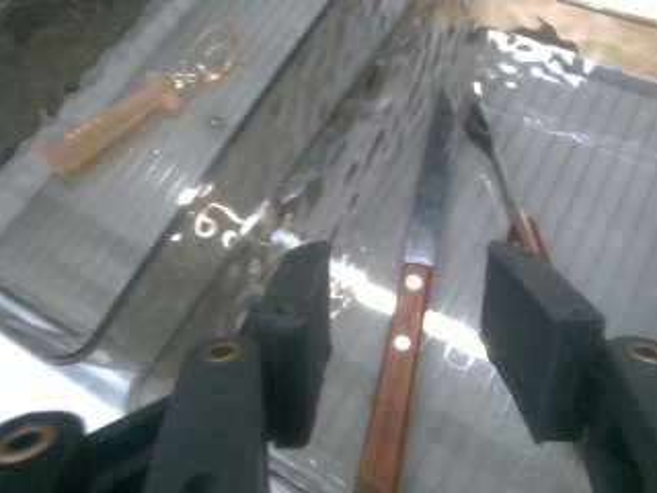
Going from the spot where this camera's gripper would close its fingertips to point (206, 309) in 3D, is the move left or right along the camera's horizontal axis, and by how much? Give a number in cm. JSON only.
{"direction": "left", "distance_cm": 5.6}

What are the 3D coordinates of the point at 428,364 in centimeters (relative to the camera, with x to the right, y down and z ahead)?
(4.4, 5.1, 19.1)

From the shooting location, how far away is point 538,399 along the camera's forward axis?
0.240 feet

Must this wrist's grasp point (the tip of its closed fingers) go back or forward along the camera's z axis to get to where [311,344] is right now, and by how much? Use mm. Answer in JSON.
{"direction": "back", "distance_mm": 32}

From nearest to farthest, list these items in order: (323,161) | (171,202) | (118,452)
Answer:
(118,452)
(323,161)
(171,202)

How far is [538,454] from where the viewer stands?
16.8 cm

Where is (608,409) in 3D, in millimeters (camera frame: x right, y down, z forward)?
(42, 24, 62)

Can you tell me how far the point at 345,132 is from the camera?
172mm

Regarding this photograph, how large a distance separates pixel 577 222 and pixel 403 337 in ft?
0.333

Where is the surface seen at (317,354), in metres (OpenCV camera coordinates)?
(-0.002, 0.020, 0.084)

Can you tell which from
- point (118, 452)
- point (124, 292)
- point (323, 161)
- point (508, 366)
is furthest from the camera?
point (323, 161)

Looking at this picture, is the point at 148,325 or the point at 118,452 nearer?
the point at 118,452

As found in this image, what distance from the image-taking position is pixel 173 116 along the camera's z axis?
0.272m

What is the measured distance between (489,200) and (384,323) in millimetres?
81

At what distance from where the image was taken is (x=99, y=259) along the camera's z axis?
24.3cm

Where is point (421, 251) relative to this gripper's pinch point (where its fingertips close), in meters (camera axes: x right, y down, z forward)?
(0.026, -0.006, 0.096)

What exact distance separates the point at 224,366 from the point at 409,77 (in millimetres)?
173

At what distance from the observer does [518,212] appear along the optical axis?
0.689 feet

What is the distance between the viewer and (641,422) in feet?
0.172

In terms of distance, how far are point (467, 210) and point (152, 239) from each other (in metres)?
0.163

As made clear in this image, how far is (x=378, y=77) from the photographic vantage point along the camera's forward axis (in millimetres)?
176

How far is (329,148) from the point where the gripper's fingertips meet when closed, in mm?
73

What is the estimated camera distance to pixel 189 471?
5.0 centimetres

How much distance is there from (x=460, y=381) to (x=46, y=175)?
10.01 inches

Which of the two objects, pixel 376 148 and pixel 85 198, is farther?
pixel 85 198

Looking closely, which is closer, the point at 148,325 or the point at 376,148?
the point at 148,325

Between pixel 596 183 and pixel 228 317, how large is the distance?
0.602ft
